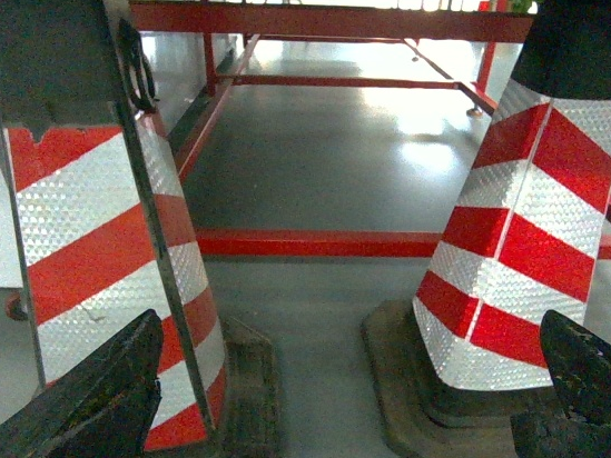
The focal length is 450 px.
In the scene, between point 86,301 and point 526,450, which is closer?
point 526,450

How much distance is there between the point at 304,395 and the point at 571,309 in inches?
17.04

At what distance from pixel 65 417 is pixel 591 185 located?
60.2 centimetres

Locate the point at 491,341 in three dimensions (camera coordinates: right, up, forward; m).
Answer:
(0.257, -0.157, 0.618)

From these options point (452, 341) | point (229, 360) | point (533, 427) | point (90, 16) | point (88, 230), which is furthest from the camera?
point (229, 360)

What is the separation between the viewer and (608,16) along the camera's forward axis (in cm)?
46.0

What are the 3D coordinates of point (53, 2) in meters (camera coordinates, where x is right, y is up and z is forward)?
(-0.193, 0.174, 0.349)

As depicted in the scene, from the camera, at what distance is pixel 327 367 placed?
2.674ft

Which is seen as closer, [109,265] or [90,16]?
[90,16]

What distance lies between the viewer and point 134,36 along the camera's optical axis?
40.7 centimetres

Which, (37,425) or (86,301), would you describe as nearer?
(37,425)

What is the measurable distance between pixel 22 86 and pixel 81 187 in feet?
0.31

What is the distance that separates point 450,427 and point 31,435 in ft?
2.34

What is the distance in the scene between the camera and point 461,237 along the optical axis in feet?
2.12

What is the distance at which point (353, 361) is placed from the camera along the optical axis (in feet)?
2.71

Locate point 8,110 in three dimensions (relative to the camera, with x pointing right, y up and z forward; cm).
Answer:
(-24.7, 9.9, 38.0)

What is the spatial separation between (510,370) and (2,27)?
70.0 cm

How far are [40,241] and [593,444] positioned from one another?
465mm

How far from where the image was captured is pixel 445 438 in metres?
0.66

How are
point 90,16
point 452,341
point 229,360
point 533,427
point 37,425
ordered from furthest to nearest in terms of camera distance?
point 229,360, point 452,341, point 90,16, point 533,427, point 37,425

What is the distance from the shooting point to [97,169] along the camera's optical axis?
410 millimetres

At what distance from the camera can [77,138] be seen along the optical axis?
396 millimetres

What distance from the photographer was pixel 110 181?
1.367ft
